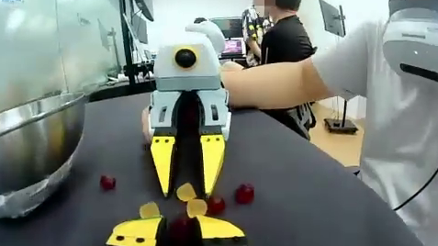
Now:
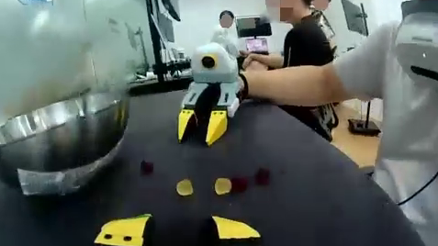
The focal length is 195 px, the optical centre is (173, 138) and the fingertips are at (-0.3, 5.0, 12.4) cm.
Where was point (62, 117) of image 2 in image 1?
[14, 123]
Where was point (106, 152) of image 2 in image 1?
[53, 169]
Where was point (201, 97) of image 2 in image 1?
[177, 108]
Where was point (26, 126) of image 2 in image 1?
out of view
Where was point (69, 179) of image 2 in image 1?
[14, 203]
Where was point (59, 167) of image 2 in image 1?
[5, 186]
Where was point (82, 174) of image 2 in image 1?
[27, 197]
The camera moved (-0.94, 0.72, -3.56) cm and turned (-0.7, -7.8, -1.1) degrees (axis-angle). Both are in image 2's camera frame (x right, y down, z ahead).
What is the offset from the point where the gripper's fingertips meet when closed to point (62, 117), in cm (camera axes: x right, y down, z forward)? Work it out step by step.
In image 1: (14, 123)
Lens distortion: too large to triangulate
Estimated depth ≈ 28.1 cm
Right of the camera ≈ -18.2 cm
Down from the camera ≈ -3.5 cm
Offset = (right, down, depth) - fingertips = (-18.2, -3.5, 28.1) - (-0.3, 5.0, 12.4) = (-17.9, -8.5, 15.7) cm
Between the fingers? no
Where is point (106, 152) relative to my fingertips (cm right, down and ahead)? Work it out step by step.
In image 1: (53, 169)
Lens distortion: too large to triangulate
Estimated depth ≈ 17.4 cm
Right of the camera ≈ -6.3 cm
Down from the camera ≈ 1.4 cm
Offset = (right, down, depth) - fingertips = (-6.3, 1.4, 17.4) - (-0.3, 5.0, 12.4) = (-6.0, -3.6, 5.0) cm
Between the fingers? no
